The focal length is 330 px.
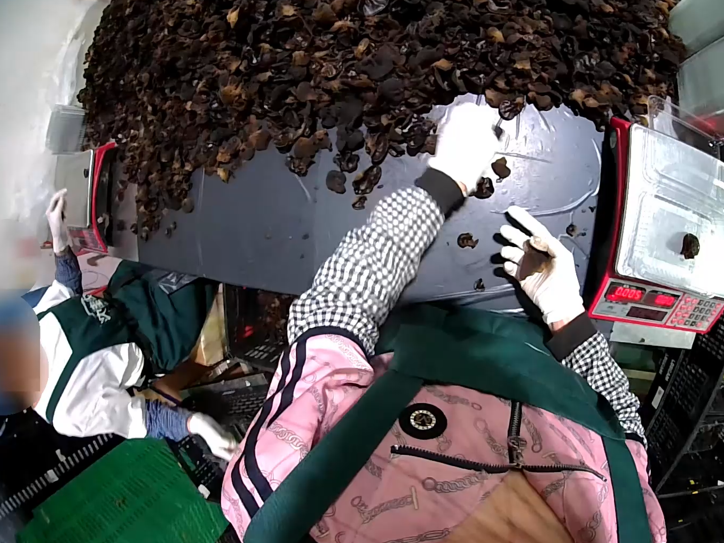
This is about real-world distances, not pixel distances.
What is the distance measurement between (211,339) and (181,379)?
16.65 inches

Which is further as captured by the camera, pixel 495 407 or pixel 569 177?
pixel 569 177

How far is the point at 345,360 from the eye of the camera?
29.4 centimetres

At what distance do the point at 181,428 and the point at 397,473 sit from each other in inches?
30.15

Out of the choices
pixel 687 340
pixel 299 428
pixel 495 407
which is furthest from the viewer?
pixel 687 340

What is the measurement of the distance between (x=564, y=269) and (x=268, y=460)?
39.8 centimetres

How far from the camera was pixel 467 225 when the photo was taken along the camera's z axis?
0.499 m

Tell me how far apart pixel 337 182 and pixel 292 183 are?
95 mm

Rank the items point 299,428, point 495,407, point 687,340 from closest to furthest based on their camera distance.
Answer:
point 299,428 → point 495,407 → point 687,340

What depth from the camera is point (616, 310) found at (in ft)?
1.303

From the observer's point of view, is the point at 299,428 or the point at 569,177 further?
the point at 569,177

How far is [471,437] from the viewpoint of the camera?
191 millimetres

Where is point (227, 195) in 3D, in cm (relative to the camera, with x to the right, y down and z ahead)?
(-27.6, -15.3, 61.5)

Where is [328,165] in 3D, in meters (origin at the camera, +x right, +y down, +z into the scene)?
(-0.060, -0.182, 0.543)

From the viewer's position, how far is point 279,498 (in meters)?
0.158

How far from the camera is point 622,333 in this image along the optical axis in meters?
0.438

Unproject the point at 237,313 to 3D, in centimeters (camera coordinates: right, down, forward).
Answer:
(-40.9, 13.3, 101.2)

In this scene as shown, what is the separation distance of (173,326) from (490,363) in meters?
0.854

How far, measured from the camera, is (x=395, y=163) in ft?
1.703

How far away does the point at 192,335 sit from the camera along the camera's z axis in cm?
87.5

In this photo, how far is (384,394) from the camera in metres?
0.233

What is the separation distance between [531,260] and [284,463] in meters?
0.400
